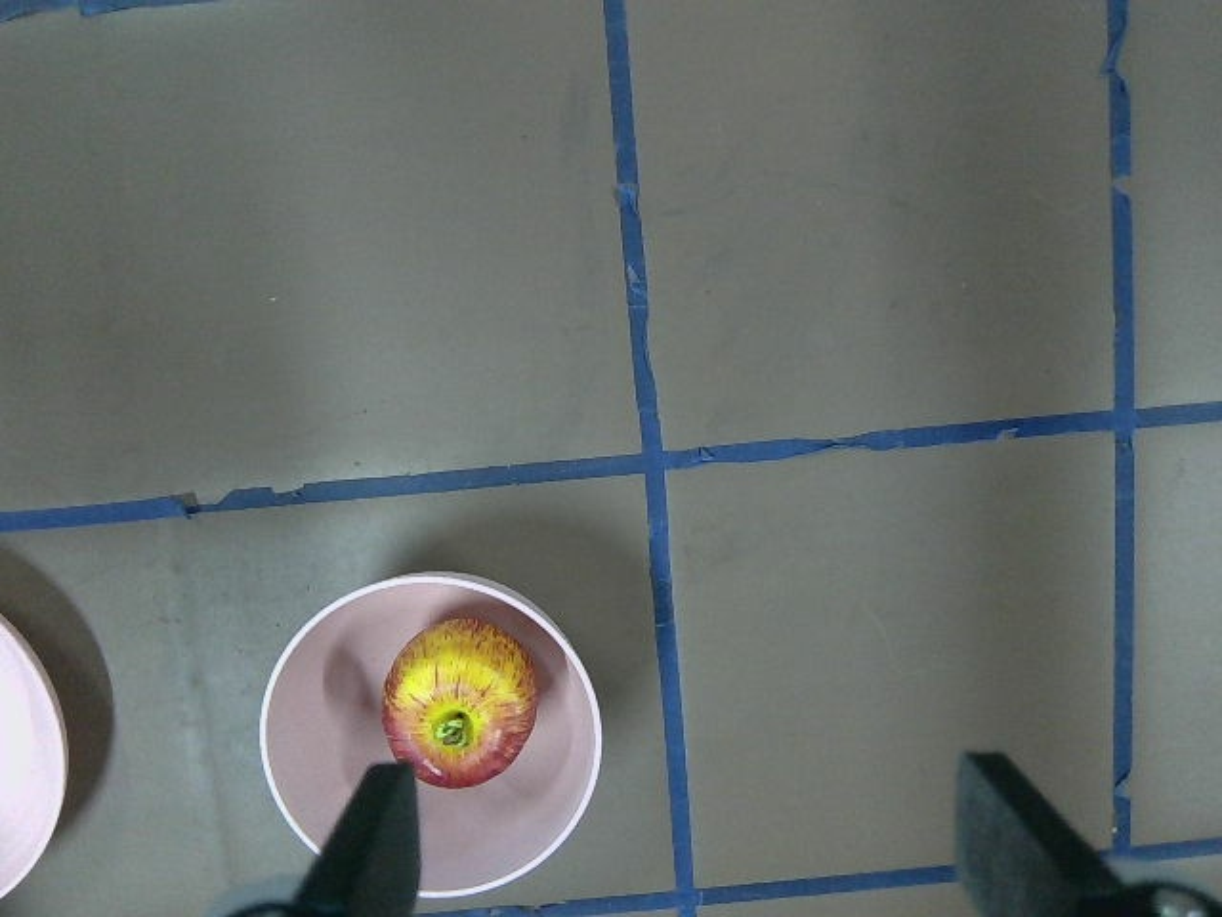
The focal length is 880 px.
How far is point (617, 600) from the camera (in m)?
0.450
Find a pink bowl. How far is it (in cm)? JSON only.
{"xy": [485, 831], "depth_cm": 43.2}
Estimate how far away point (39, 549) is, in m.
0.441
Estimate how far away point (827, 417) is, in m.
0.437
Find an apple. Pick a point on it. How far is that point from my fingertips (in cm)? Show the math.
Where the fingertips would meet: at (682, 784), depth: about 16.0 cm
Apple: at (461, 698), depth: about 38.6 cm
Ahead = object depth - fingertip depth = 38.6 - 16.0 = 22.6 cm
Right of the fingertips: about -8.1 cm
Down from the fingertips: about 4.7 cm
Total distance = sqrt(ahead^2 + right^2 + down^2) = sqrt(22.6^2 + (-8.1)^2 + 4.7^2) = 24.5 cm
